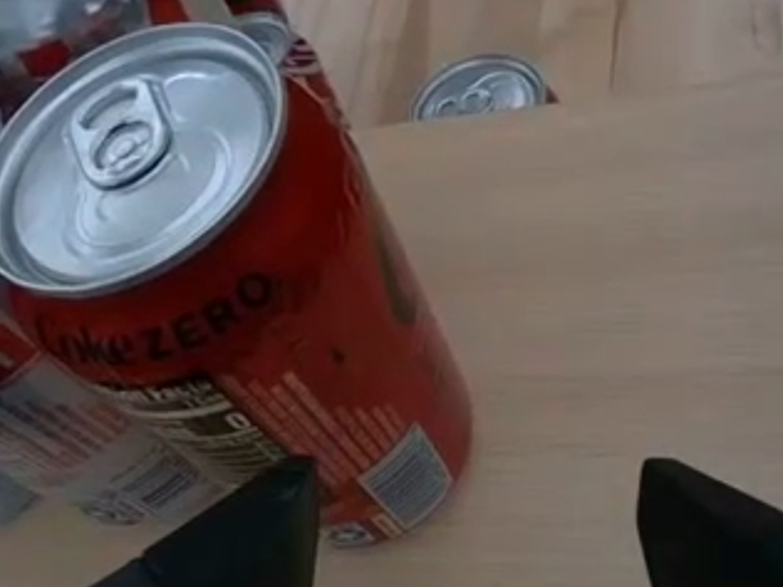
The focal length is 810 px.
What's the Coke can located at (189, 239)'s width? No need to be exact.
Around 5 centimeters
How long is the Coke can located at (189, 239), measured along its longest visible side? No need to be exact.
Around 12 centimeters
